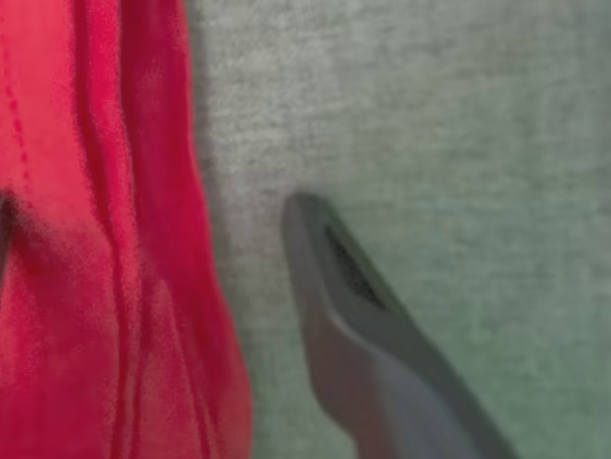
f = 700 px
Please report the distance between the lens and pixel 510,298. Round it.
~10 centimetres
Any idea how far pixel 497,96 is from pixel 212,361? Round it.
~6 centimetres
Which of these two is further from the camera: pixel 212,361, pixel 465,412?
pixel 212,361
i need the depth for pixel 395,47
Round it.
~10 centimetres
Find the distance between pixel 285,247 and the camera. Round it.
~10 centimetres
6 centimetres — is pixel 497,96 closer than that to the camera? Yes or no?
no
